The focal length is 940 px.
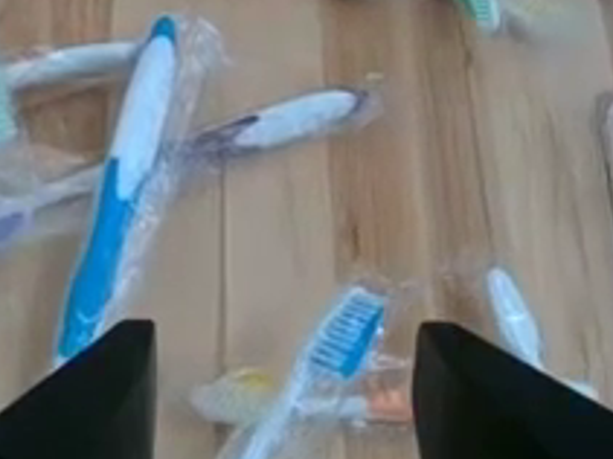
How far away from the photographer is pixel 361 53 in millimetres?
377

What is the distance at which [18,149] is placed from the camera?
0.868 feet

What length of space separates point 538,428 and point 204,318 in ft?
0.719

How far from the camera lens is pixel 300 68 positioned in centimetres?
35.5

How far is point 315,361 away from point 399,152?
0.121 meters

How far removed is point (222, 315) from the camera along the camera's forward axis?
29.7 cm

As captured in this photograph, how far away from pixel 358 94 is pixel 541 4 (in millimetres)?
145

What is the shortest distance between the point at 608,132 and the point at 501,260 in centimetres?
11.0

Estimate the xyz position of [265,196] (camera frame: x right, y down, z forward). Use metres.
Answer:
(-0.015, -0.012, 0.324)

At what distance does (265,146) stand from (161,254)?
0.060 metres

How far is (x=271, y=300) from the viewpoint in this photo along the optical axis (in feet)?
1.018

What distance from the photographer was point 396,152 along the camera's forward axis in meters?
0.368

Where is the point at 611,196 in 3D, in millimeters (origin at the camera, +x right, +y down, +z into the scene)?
(134, -15, 437)

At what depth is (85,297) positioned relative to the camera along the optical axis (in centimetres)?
25.3

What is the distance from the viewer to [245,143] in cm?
31.8

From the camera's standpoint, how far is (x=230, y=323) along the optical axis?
298mm

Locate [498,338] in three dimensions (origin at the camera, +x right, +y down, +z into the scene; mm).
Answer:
(70, 40, 361)

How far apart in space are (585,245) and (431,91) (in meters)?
0.094
